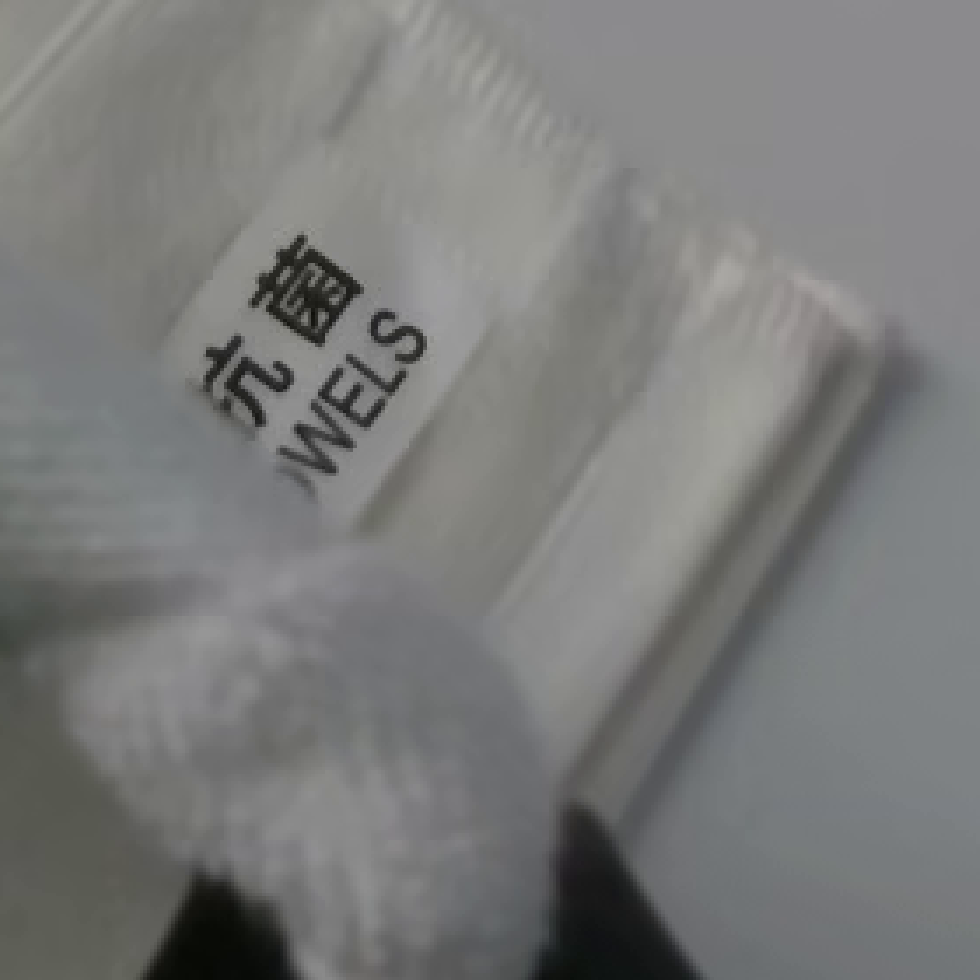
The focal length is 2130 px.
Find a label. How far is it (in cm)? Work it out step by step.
Pixel: (337, 320)
Edge pixels: (249, 438), (418, 227)
Size in the image = √((418 - 249)² + (438 - 227)²) = 270 px
Physical size ≈ 3.3 cm
Depth = focal length · physical size / size in the image = 2130 · 3.3 / 270 = 26.0 cm
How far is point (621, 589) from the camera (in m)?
0.250
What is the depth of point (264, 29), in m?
0.255
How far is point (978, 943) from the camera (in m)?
0.251
